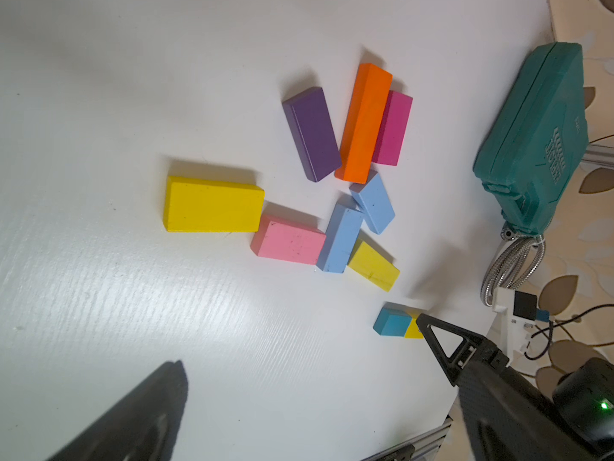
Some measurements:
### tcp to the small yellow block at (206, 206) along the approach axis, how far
Roughly 4.0in.

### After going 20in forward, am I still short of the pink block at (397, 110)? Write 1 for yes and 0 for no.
0

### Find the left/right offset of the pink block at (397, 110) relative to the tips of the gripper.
2.6in to the right.

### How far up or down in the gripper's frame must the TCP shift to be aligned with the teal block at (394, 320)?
7.5in down.

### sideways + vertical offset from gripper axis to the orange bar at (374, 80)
1.6in to the right / 2.9in up.

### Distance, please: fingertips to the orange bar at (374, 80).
Roughly 8.1in.

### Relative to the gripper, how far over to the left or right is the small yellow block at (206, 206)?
2.9in to the left.

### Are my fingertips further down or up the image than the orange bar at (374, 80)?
Down.

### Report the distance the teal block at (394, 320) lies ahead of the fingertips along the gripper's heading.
Roughly 8.2in.

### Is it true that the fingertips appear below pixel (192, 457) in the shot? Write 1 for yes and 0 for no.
0.

